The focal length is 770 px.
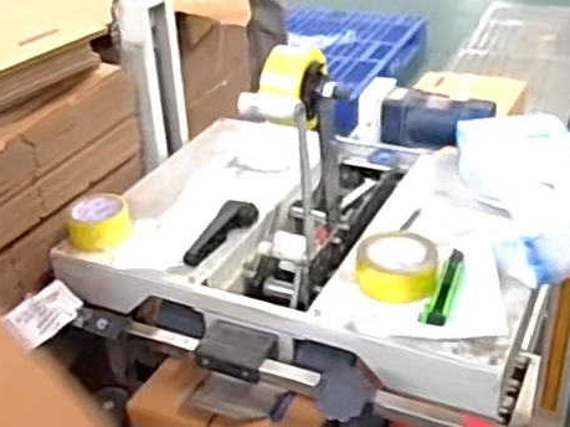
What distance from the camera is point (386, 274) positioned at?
1.032 m

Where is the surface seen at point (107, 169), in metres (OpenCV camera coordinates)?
(-0.305, -0.076, 1.316)

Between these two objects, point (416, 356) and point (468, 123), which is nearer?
point (416, 356)

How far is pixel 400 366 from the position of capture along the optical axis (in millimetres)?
984

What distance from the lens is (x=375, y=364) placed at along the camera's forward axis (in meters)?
0.999

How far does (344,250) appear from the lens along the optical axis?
3.907 ft

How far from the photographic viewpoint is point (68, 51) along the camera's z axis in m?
1.136

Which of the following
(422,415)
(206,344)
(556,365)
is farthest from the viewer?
(556,365)

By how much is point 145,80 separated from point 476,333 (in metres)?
0.716

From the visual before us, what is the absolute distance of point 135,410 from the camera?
3.492 feet

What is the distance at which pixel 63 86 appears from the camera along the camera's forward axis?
1161mm

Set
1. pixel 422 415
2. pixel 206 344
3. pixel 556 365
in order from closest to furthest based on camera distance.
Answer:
pixel 422 415
pixel 206 344
pixel 556 365

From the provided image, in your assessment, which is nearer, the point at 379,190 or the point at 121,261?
the point at 121,261

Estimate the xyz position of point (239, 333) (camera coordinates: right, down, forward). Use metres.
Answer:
(-0.062, 0.163, 1.046)

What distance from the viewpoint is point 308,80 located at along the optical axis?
1.019 m

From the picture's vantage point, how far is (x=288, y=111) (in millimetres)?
1001

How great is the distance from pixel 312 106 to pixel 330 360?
0.340 m

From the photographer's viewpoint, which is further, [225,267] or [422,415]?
[225,267]

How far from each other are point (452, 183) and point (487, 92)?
33.73 inches

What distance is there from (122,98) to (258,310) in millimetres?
478

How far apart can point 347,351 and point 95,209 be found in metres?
0.456

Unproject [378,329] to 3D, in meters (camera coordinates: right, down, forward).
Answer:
(0.119, 0.148, 0.993)

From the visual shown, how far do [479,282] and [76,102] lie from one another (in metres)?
0.662
